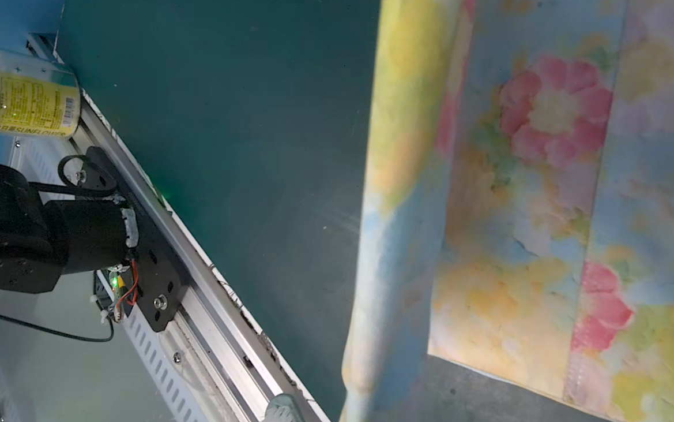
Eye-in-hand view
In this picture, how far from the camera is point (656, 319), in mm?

163 mm

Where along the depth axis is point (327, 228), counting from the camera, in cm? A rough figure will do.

26 cm

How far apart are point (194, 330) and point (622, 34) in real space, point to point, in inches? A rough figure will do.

14 in

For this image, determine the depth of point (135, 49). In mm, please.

389 mm

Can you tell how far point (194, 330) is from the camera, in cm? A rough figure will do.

34 cm

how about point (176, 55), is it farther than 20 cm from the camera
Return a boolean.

True

